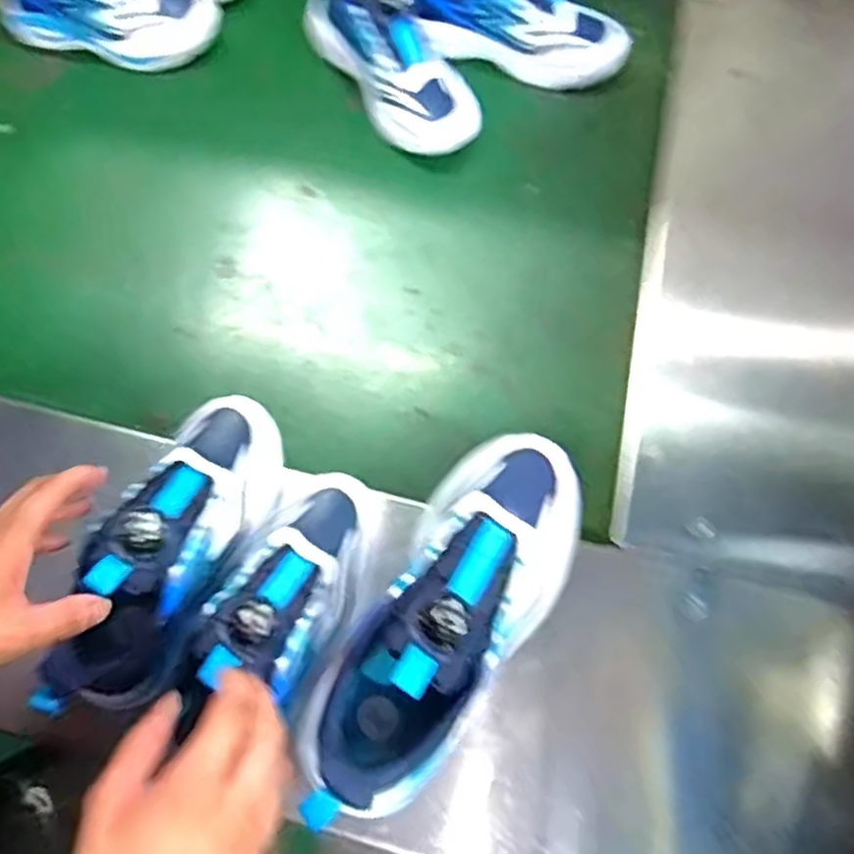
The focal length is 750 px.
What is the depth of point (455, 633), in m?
0.435
